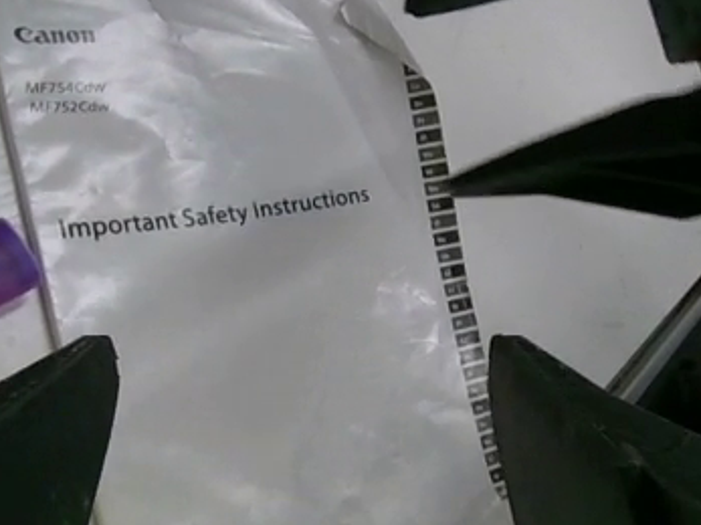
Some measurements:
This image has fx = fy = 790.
farther from viewpoint point (207, 110) vs point (99, 443) - point (207, 110)
distance from point (285, 521) to point (429, 51) - 11.0 inches
closer to viewer point (134, 283) vs point (471, 21) - point (134, 283)
point (306, 160) z-depth - 14.4 inches
